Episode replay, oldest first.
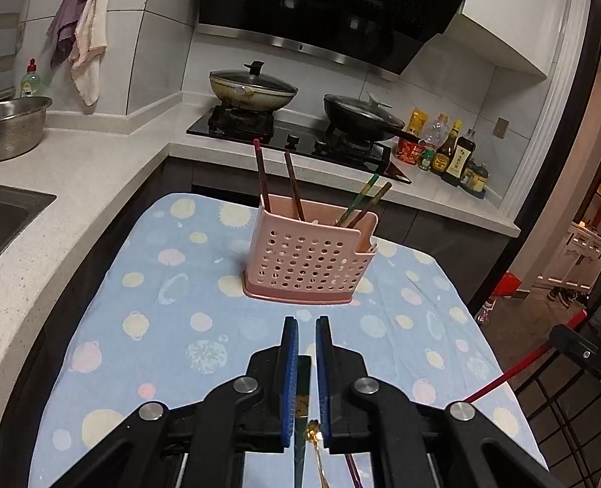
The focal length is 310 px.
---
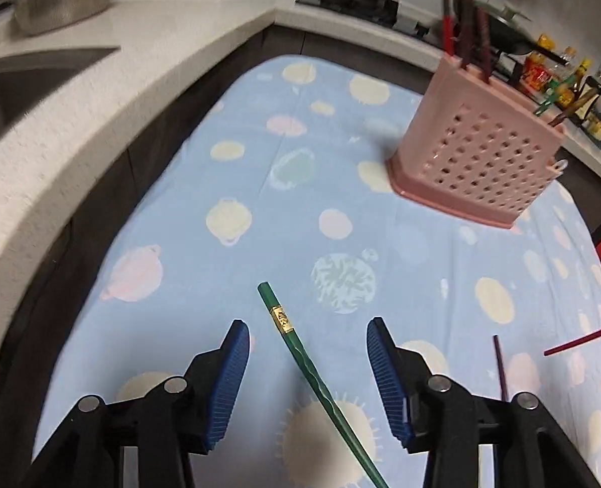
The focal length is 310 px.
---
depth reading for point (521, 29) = 57.4 cm
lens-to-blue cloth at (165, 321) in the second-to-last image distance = 36.5 cm
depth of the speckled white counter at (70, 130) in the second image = 18.3 cm
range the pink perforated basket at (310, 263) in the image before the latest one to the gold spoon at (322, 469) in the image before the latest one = 27.3 cm
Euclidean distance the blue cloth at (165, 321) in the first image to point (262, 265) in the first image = 15.5 cm
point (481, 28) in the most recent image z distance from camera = 20.1 cm
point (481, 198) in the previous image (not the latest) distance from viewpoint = 122.0 cm
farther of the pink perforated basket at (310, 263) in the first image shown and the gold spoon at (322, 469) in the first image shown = the pink perforated basket
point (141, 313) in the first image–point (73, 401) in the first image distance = 15.5 cm
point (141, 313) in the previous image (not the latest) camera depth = 35.9 cm
